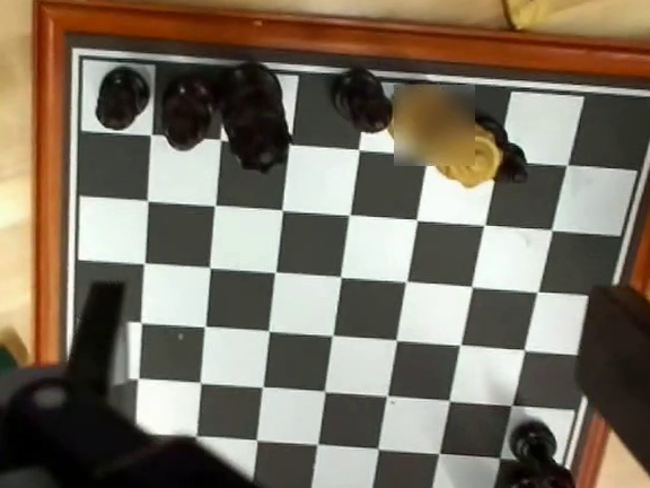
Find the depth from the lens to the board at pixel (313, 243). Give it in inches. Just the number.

19.4

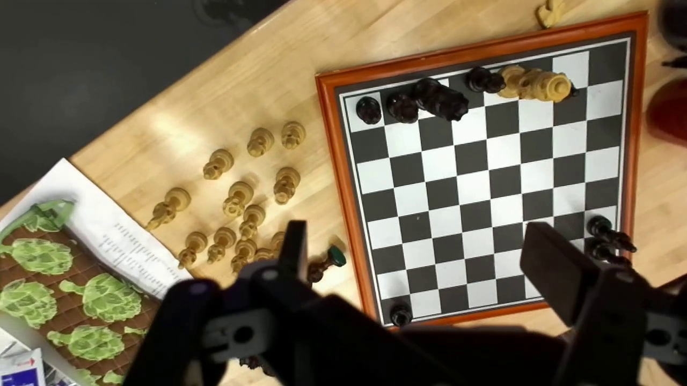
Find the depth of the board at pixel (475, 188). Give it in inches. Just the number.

19.3

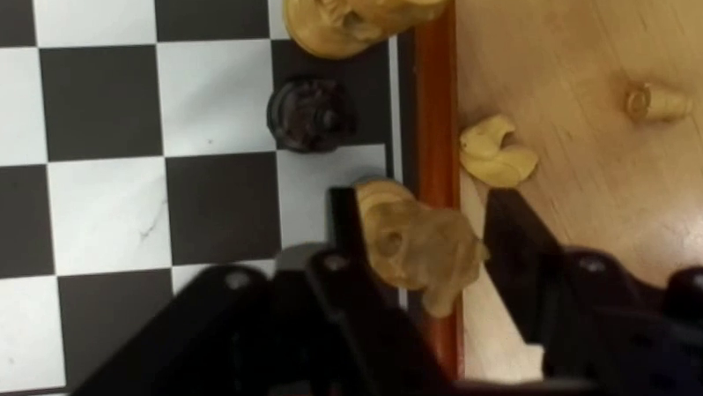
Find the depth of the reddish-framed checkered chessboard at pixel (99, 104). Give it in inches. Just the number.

8.5

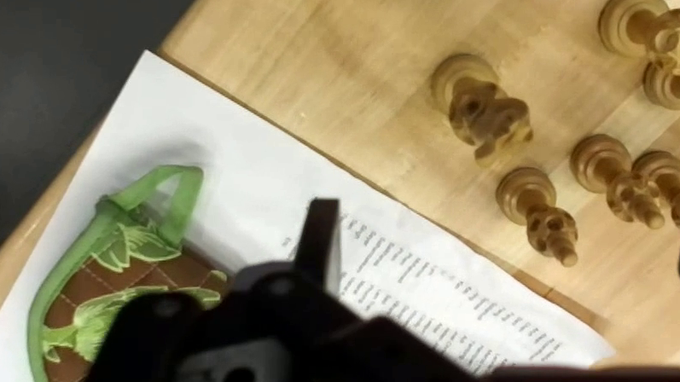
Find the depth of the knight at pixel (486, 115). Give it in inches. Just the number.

8.7

